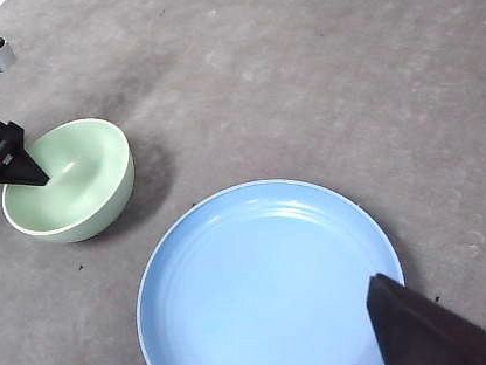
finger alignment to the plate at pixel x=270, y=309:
right by 0.073 m, down by 0.175 m
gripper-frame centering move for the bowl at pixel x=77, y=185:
left by 0.102 m, down by 0.149 m
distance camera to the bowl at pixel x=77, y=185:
0.557 m
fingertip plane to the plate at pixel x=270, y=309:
0.229 m
